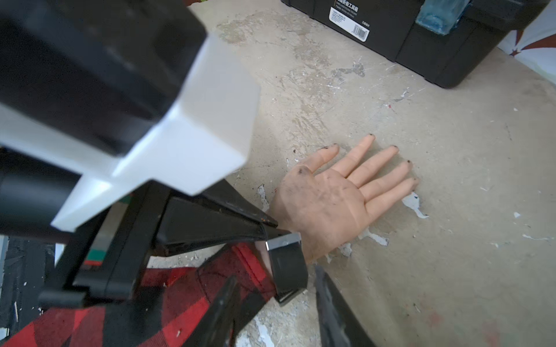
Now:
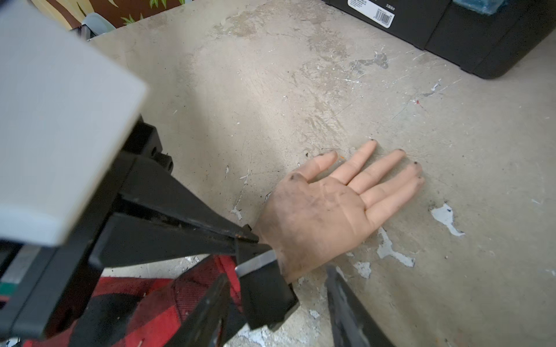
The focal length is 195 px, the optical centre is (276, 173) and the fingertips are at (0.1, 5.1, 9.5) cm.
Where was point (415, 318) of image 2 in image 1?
[389, 288]
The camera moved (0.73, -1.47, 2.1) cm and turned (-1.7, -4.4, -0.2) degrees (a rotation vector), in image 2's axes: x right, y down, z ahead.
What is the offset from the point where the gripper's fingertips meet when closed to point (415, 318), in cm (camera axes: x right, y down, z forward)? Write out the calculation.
Same point in image 1: (389, 288)
Lens distortion: small
Without the rotation = (389, 288) rotated by (1.7, 4.4, 0.2) degrees = (407, 286)
Parallax in y = 286 - 318 = -32 px
Pixels from centre = 286 - 173 = 113 px
Depth = (focal length × move down - pixels from centre × move ahead) / parallax = (195 × (-1.47) - 113 × 2.1) / (-32) = (-286.65 - 237.3) / (-32) = -523.95 / (-32) = 16.4 cm
Right of the camera ≈ 11.8 cm
Down from the camera ≈ 11.4 cm
Offset = (right, down, depth) - fingertips = (11.8, 11.4, 16.4) - (0.1, 5.1, 9.5) = (11.7, 6.3, 6.9) cm
Is that point where the fingertips would close? no
